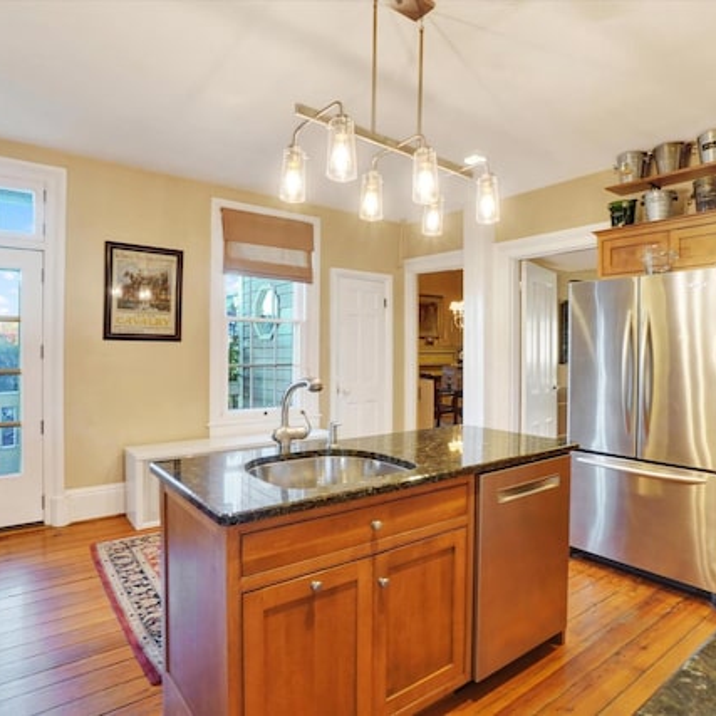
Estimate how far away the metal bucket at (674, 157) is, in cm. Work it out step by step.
Edges: (652, 157), (689, 157)
Physical size ≈ 24.2 cm
Size in pixels = 689 - 652 = 37 px
Focal length ≈ 510 px
Distance from the camera = focal length × physical size / size in pixels = 510 × 24.2 / 37 = 333.6 cm
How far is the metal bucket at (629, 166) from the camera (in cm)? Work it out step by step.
Edges: (614, 166), (648, 166)
Physical size ≈ 22.7 cm
Size in pixels = 648 - 614 = 34 px
Distance from the camera = focal length × physical size / size in pixels = 510 × 22.7 / 34 = 340.5 cm
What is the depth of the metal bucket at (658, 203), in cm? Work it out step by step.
Edges: (642, 199), (677, 199)
Physical size ≈ 22.5 cm
Size in pixels = 677 - 642 = 35 px
Distance from the camera = focal length × physical size / size in pixels = 510 × 22.5 / 35 = 327.9 cm
